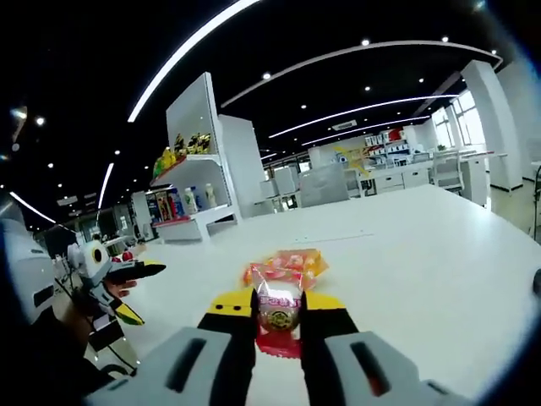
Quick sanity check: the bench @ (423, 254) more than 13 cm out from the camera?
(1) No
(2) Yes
(2)
